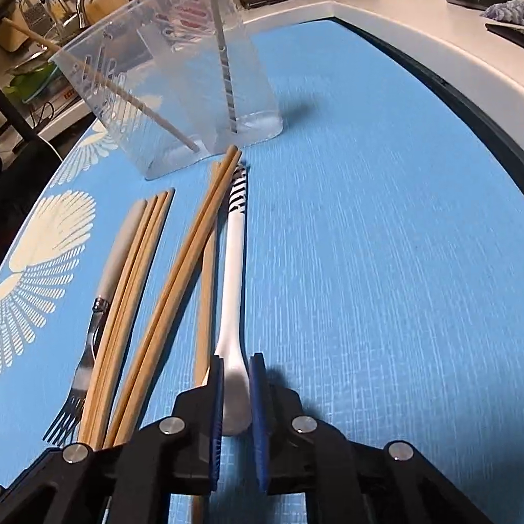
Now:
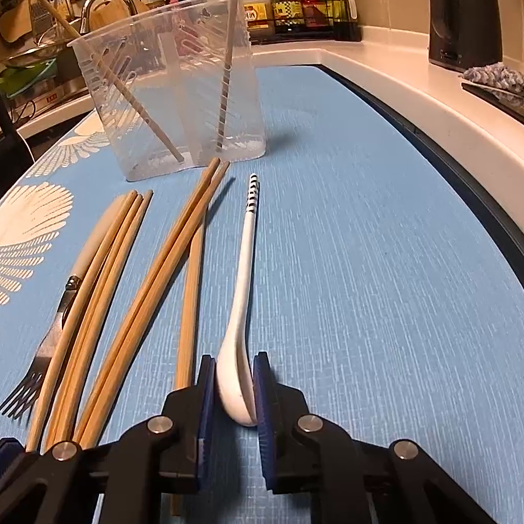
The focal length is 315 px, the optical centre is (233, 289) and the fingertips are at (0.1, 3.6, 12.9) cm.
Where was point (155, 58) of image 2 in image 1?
[140, 51]
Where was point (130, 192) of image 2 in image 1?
[145, 197]
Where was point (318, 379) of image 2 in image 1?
[336, 401]
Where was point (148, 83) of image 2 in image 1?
[141, 78]
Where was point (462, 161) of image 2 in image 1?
[498, 120]
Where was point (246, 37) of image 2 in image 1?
[234, 9]
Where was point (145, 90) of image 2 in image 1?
[140, 85]
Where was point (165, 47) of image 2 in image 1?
[148, 39]
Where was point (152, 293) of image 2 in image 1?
[167, 310]
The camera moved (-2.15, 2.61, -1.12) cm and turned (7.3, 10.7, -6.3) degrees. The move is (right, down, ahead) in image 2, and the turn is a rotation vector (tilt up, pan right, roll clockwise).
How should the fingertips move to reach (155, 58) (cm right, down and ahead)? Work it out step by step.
In image 1: (140, 51)
Lens distortion: too large to triangulate
Depth by eye ≈ 20.0 cm
Right of the camera ≈ -6.4 cm
Down from the camera ≈ -19.0 cm
From the fingertips = (right, down, depth) - fingertips = (-6.4, -19.0, 20.0) - (0.1, 3.6, 12.9) = (-6.5, -22.6, 7.1) cm
Would closing now pinch that exact spot? no
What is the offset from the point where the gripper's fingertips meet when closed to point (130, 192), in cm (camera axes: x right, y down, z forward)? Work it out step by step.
In image 1: (145, 197)
Lens distortion: too large to triangulate
Depth by eye ≈ 24.2 cm
Right of the camera ≈ -8.5 cm
Down from the camera ≈ -8.0 cm
From the fingertips = (right, down, depth) - fingertips = (-8.5, -8.0, 24.2) - (0.1, 3.6, 12.9) = (-8.6, -11.6, 11.3) cm
Would closing now pinch that exact spot? no
